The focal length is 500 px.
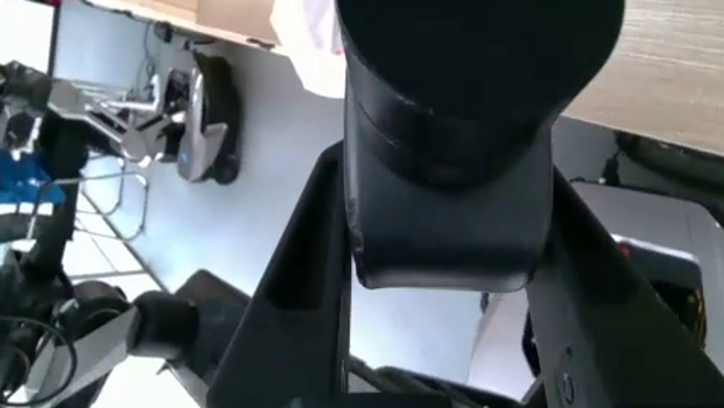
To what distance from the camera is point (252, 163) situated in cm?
208.5

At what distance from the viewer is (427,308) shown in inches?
57.42

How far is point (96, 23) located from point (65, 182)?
1.43 m

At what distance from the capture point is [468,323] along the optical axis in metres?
1.36

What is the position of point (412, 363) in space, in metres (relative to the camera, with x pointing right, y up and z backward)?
(0.154, -0.473, -1.494)

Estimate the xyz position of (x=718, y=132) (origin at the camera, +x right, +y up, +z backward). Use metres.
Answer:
(0.282, 0.056, -0.373)

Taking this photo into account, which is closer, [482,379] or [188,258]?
[482,379]

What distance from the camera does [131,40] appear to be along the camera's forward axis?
2.93 meters

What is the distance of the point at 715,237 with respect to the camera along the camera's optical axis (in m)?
0.83

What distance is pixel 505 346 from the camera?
968mm

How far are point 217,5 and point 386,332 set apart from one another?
1.06 metres

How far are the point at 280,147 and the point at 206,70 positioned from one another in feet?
1.55

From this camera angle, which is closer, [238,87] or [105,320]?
[105,320]

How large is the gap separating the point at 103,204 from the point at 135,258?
541 millimetres

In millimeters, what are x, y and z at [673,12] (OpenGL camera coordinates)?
(261, 160, -394)

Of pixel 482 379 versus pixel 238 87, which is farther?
pixel 238 87

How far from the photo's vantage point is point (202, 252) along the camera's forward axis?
2387 mm

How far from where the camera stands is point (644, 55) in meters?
0.41

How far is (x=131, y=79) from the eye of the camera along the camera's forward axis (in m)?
2.89

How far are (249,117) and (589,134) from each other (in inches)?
57.04

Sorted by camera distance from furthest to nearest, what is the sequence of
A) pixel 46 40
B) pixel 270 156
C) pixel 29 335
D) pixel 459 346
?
pixel 46 40, pixel 270 156, pixel 459 346, pixel 29 335

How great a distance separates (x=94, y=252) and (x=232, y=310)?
2645 millimetres

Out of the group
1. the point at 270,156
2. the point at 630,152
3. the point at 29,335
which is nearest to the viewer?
the point at 29,335
